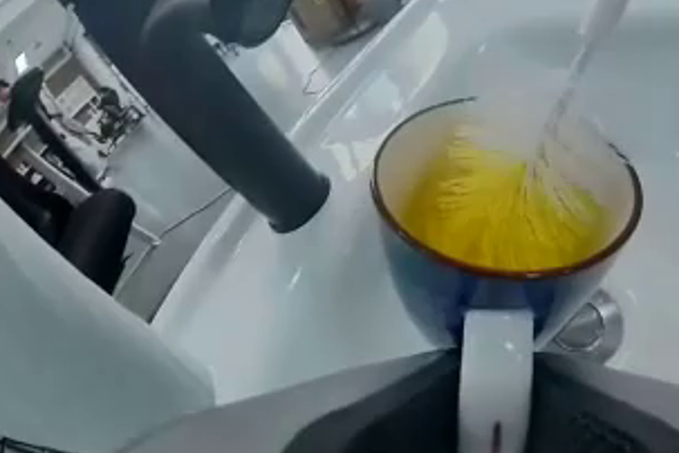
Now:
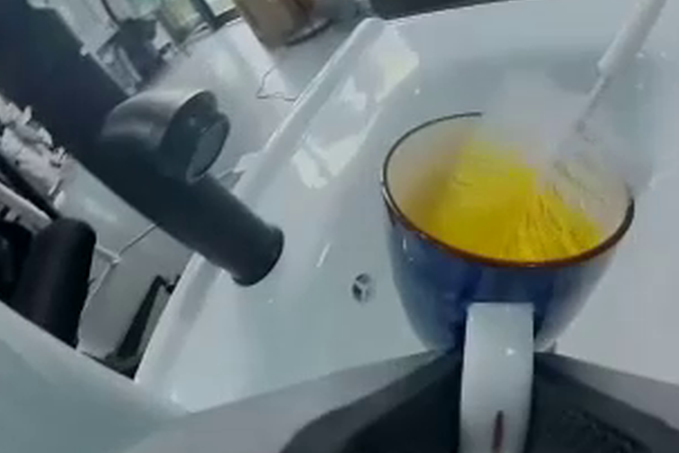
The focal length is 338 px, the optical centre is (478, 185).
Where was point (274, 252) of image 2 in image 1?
[317, 199]
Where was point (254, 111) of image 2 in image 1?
[298, 107]
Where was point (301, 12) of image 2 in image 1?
[348, 14]
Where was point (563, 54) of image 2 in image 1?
[629, 16]
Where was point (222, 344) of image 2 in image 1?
[249, 296]
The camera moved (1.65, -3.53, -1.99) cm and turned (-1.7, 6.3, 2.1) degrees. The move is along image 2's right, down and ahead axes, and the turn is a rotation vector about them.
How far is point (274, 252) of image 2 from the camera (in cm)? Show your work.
In image 1: (317, 199)
Lens distortion: too large to triangulate
Depth ≈ 19.0 cm
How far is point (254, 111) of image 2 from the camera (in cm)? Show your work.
In image 1: (298, 107)
Lens distortion: too large to triangulate
Depth ≈ 149.0 cm
